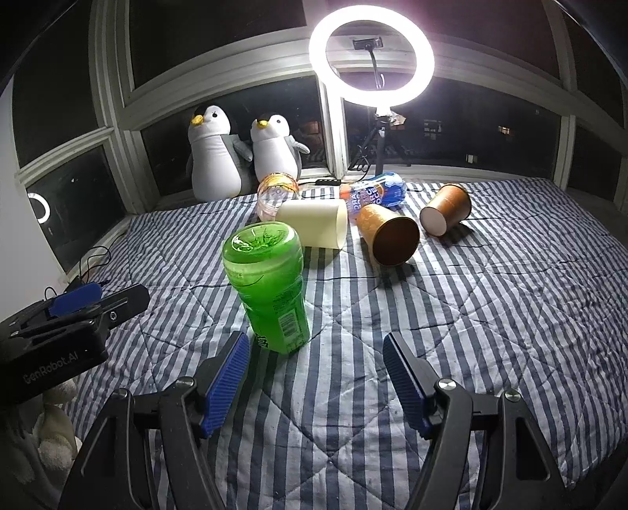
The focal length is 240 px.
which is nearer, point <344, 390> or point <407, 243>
Point <344, 390>

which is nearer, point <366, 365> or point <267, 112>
Point <366, 365>

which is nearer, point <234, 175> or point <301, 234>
Point <301, 234>

